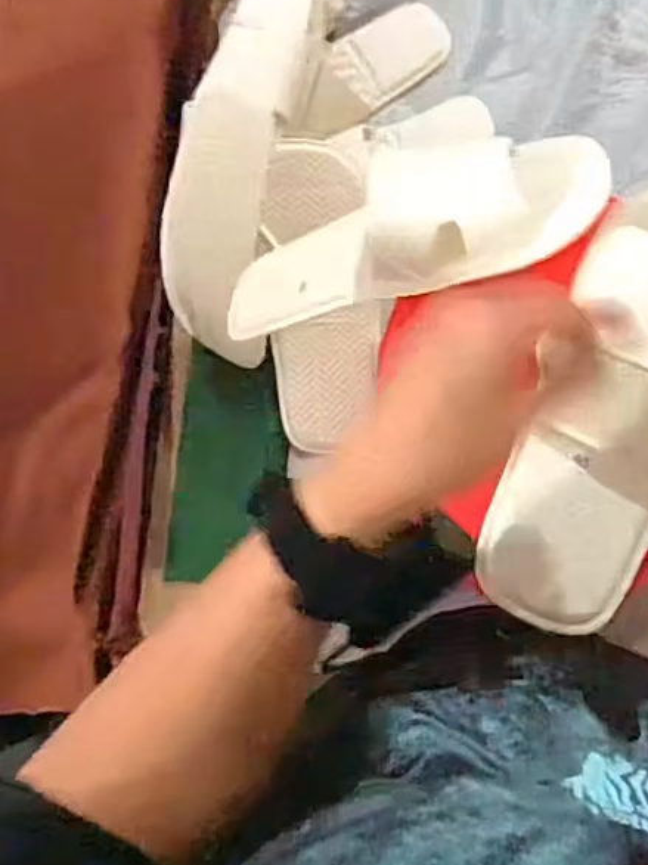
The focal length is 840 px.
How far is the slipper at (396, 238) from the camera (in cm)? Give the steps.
Edges: (236, 286), (612, 190)
Physical size across the view: about 25.1 cm
Size in the image = sqrt((612 - 236)^2 + (286 - 190)^2) = 388 px
Depth = focal length * physical size / size in the image = 840 * 25.1 / 388 = 54.3 cm
